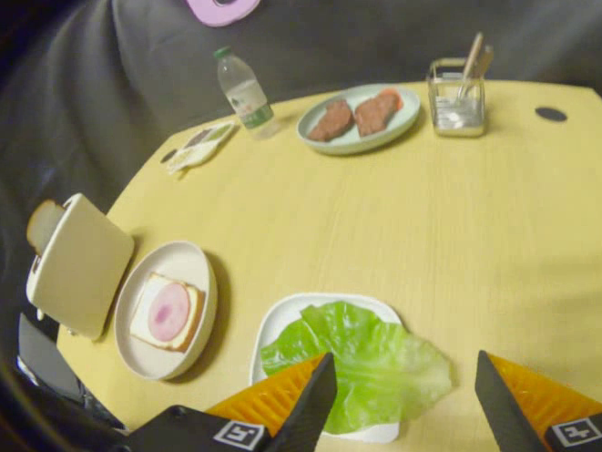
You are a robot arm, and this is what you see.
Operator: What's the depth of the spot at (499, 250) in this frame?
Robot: Roughly 23.6cm.
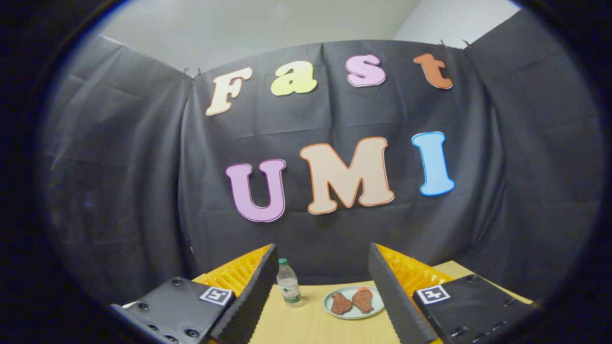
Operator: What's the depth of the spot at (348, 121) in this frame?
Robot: Roughly 77.5cm.
